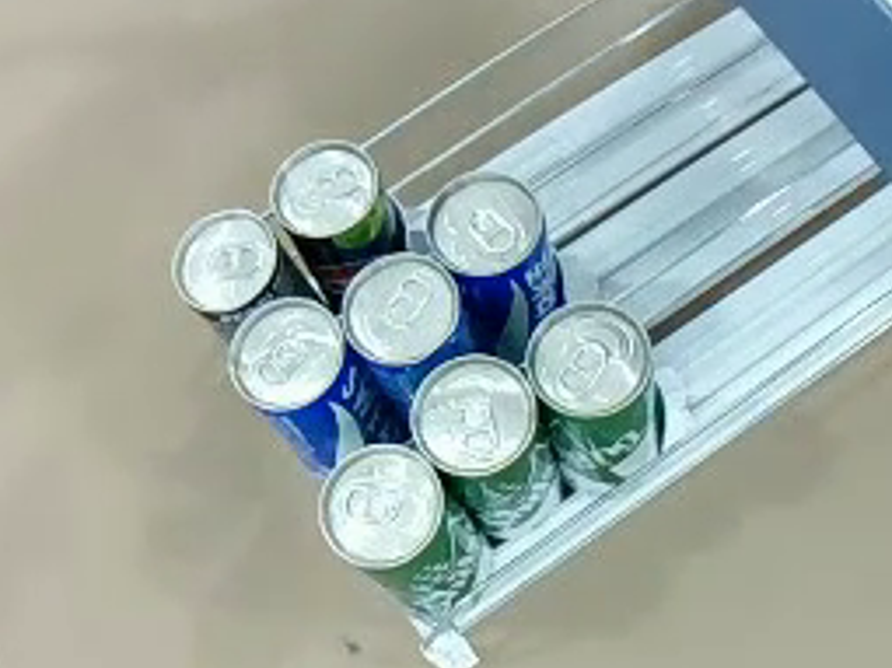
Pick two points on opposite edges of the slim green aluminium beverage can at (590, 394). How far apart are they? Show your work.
Actual size ≈ 4.4 cm
Endpoints: (549, 408), (652, 374)
Size in pixels = sqrt((652 - 549)^2 + (408 - 374)^2) = 108 px
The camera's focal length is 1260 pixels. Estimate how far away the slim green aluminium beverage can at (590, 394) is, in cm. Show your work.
Depth = focal length * actual size / size in pixels = 1260 * 4.4 / 108 = 51.3 cm
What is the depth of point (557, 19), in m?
0.74
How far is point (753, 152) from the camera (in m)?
0.70
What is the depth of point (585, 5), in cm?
74.8
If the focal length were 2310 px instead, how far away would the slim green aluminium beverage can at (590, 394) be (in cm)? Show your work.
Depth = focal length * actual size / size in pixels = 2310 * 4.4 / 108 = 94.1 cm
